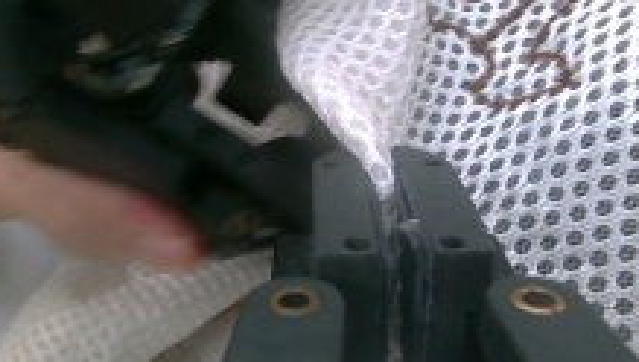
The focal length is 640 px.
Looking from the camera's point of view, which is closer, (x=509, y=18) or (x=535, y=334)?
(x=535, y=334)

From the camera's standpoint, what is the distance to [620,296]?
0.388ft

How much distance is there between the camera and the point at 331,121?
4.57 inches

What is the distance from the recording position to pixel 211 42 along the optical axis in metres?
0.16

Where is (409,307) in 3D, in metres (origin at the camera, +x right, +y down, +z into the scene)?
(0.012, 0.017, 0.084)

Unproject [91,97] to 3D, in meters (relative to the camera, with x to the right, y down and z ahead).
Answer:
(-0.047, -0.017, 0.130)

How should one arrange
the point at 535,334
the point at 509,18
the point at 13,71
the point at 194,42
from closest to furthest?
the point at 535,334 → the point at 13,71 → the point at 194,42 → the point at 509,18

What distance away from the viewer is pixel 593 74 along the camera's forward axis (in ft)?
0.54

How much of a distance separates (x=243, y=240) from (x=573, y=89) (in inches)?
3.70

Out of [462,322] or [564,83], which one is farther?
[564,83]

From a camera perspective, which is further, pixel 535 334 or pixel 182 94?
pixel 182 94

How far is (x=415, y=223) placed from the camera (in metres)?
0.09

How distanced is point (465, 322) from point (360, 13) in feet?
0.24

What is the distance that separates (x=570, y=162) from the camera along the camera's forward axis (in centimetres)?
15.0

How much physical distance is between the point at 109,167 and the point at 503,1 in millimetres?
127

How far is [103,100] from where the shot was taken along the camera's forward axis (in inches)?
5.15

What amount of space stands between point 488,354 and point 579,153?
0.309ft

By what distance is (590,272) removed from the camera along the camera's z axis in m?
0.13

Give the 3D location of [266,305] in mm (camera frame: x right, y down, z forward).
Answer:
(-6, 14, 70)

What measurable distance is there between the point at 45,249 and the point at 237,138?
0.488 ft

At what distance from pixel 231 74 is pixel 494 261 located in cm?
10.8

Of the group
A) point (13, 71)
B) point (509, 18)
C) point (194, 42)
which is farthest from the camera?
point (509, 18)

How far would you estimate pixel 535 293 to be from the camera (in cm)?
7.2
